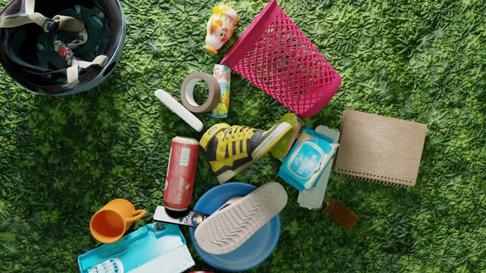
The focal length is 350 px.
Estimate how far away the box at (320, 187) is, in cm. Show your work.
Edge pixels: (328, 126), (308, 209)
Real size ≈ 20.9 cm
Apparent size = sqrt((328 - 308)^2 + (209 - 126)^2) = 85 px
Depth = focal length * real size / apparent size = 350 * 20.9 / 85 = 86.1 cm
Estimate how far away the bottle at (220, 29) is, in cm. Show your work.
Edge pixels: (229, 6), (209, 52)
Real size ≈ 11.6 cm
Apparent size = sqrt((229 - 209)^2 + (52 - 6)^2) = 50 px
Depth = focal length * real size / apparent size = 350 * 11.6 / 50 = 81.2 cm
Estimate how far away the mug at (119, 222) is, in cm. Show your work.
Edge pixels: (94, 238), (131, 202)
Real size ≈ 11.8 cm
Apparent size = sqrt((131 - 94)^2 + (238 - 202)^2) = 52 px
Depth = focal length * real size / apparent size = 350 * 11.8 / 52 = 79.4 cm
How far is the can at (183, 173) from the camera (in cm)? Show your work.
Edge pixels: (186, 137), (175, 210)
Real size ≈ 17.6 cm
Apparent size = sqrt((186 - 175)^2 + (210 - 137)^2) = 74 px
Depth = focal length * real size / apparent size = 350 * 17.6 / 74 = 83.2 cm
